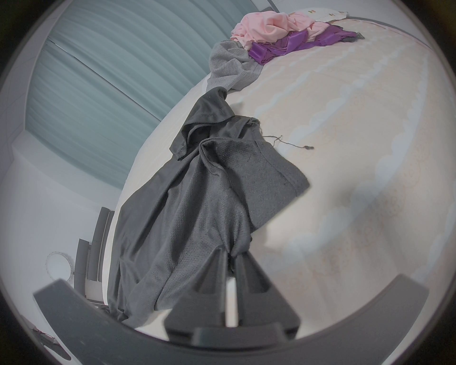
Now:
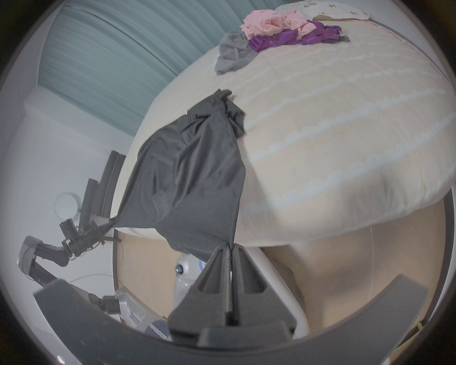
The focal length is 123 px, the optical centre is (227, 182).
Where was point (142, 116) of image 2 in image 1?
[129, 168]
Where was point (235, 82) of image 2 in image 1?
[252, 101]
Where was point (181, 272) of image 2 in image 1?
out of view
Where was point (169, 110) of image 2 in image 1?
[151, 162]
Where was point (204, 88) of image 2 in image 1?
hidden
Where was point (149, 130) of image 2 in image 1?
[130, 191]
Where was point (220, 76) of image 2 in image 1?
hidden
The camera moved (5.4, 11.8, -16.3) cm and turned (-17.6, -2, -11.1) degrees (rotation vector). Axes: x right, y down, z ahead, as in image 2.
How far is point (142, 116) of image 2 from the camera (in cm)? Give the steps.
In image 1: (129, 168)
Lens distortion: too large to triangulate
Depth by eye ≈ 167.3 cm
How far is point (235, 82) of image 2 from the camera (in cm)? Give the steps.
In image 1: (252, 101)
Lens distortion: too large to triangulate
Depth by eye ≈ 29.2 cm
